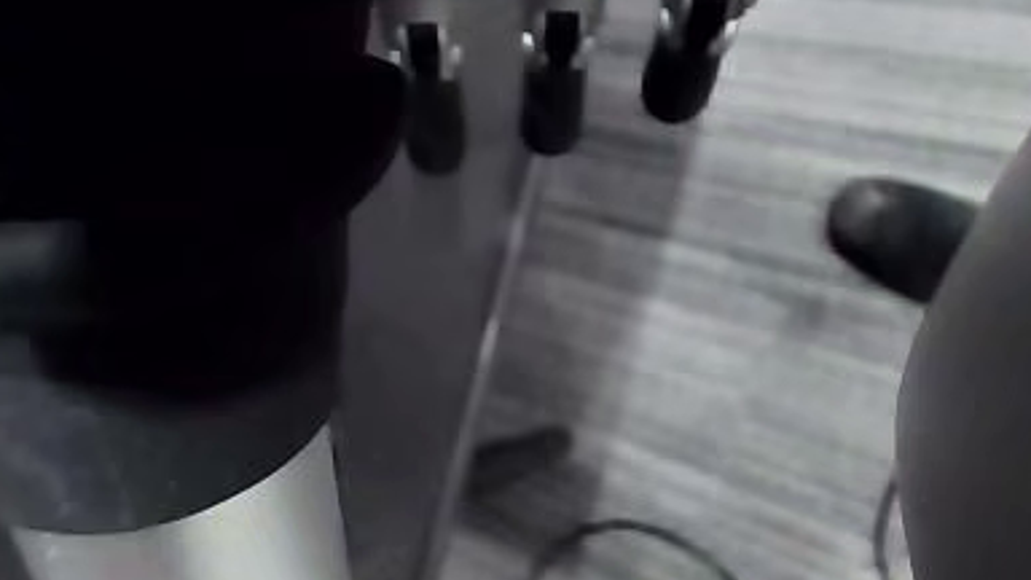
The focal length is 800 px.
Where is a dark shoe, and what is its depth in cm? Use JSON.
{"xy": [900, 232], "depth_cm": 53.2}
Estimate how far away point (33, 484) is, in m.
0.08
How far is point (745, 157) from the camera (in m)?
0.60
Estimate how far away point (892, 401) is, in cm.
54.0
